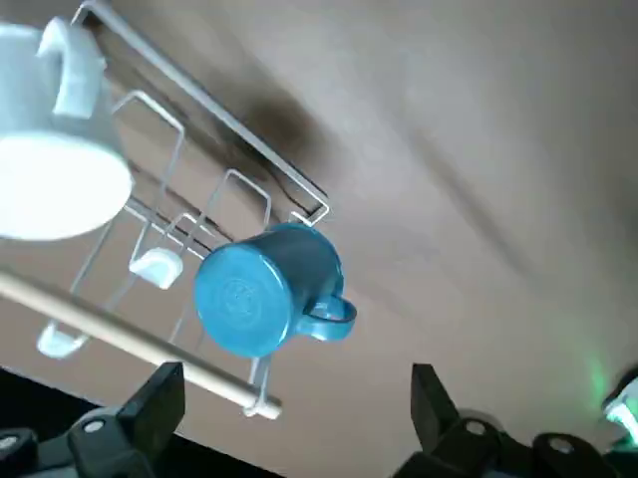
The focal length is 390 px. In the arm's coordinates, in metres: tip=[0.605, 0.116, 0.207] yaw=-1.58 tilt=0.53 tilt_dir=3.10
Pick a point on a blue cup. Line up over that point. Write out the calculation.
Blue cup: at (267, 289)
Going straight down, the gripper lands at: (318, 153)
Error right in the picture ~ -0.020 m
Error up in the picture ~ -0.004 m
Picture right, in the arm's axes = (cos(yaw), sin(yaw)) = (cos(-1.58), sin(-1.58)) = (-0.009, -1.000)
Picture up, in the arm's axes = (-sin(yaw), cos(yaw)) = (1.000, -0.009)
Move = error right * picture right + error up * picture up = -0.020 * (-0.009, -1.000) + (-0.004) * (1.000, -0.009) = (-0.004, 0.020) m
New position = tip + move = (0.605, 0.116) + (-0.004, 0.020) = (0.601, 0.136) m
Distance to move = sqrt((-0.004)**2 + 0.020**2) = 0.02040 m
Lined up to begin with (within 0.02 m)? 0.02040 >= 0.02, so no
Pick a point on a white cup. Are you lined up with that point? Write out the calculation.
White cup: at (54, 169)
Going straight down, the gripper lands at: (318, 153)
Error right in the picture ~ -0.099 m
Error up in the picture ~ 0.067 m (measured in the arm's xy plane; from this camera angle, the point appears below the landing spot)
Picture right, in the arm's axes = (cos(yaw), sin(yaw)) = (cos(-1.58), sin(-1.58)) = (-0.009, -1.000)
Picture up, in the arm's axes = (-sin(yaw), cos(yaw)) = (1.000, -0.009)
Move = error right * picture right + error up * picture up = -0.099 * (-0.009, -1.000) + 0.067 * (1.000, -0.009) = (0.068, 0.098) m
New position = tip + move = (0.605, 0.116) + (0.068, 0.098) = (0.673, 0.214) m
Distance to move = sqrt(0.068**2 + 0.098**2) = 0.119 m
Lined up (within 0.02 m)? 0.119 >= 0.02, so no
